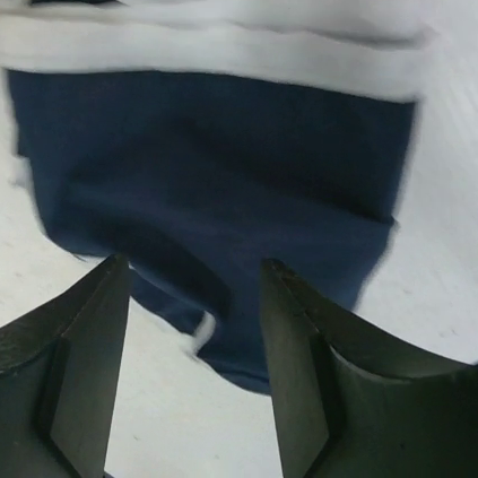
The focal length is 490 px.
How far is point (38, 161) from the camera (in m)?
0.192
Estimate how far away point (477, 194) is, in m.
0.195
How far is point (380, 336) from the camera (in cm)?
8.5
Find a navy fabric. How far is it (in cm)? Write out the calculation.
Position in the image: (207, 173)
Opposite edges: (35, 201), (381, 254)
Size in pixels = √((381 − 35)² + (254 − 201)²) = 350 px
Real size ≈ 14.3 cm
Depth = focal length × real size / size in pixels = 490 × 14.3 / 350 = 20.0 cm
